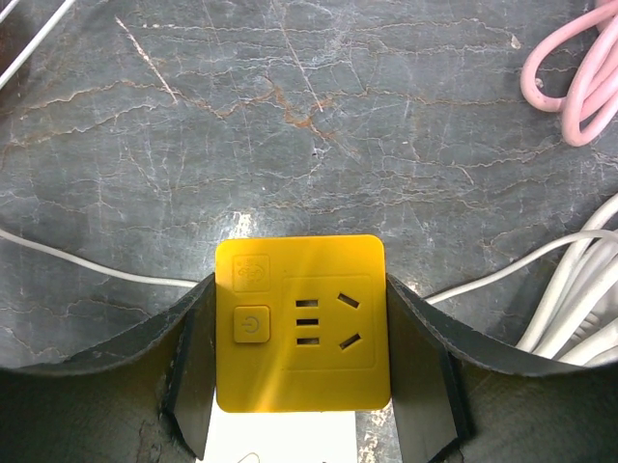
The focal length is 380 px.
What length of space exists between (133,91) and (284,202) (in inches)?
4.60

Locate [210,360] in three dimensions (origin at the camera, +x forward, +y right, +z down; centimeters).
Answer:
(12.3, -3.2, 4.2)

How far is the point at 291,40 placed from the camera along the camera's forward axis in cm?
22.4

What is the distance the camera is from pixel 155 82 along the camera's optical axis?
0.757ft

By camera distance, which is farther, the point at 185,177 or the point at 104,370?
the point at 185,177

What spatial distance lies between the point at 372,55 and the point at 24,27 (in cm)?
21.9

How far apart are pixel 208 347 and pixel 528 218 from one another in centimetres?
19.0

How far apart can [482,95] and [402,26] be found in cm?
6.1

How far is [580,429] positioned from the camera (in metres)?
0.04

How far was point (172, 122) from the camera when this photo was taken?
0.23 m

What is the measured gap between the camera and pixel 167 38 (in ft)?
0.76

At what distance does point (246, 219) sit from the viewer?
227 millimetres

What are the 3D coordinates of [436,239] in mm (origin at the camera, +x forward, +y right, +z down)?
(218, 75, 4)

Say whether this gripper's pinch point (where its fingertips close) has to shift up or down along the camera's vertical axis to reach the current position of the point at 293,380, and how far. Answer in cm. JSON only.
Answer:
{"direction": "down", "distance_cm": 2.9}

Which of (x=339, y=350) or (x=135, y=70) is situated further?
(x=135, y=70)

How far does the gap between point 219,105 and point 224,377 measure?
0.16 meters

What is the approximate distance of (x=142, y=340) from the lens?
3.41 inches

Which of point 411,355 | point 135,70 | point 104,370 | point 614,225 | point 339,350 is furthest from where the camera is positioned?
point 135,70

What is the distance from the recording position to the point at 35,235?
23.8cm

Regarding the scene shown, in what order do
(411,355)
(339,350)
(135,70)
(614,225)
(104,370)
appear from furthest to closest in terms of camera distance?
(135,70), (614,225), (339,350), (411,355), (104,370)

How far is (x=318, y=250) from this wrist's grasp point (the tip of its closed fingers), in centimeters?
2.5

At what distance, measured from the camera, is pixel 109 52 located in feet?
0.77

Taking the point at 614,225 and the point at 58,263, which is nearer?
the point at 614,225

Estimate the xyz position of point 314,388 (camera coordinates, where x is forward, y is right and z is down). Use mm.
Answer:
(125, 2, 52)

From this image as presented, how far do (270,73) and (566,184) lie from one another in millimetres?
183

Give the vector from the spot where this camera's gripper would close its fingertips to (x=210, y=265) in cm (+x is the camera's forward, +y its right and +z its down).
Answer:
(8.0, -5.6, -0.1)

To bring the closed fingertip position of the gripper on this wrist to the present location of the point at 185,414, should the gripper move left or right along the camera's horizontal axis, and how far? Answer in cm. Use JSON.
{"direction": "left", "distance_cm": 3.0}
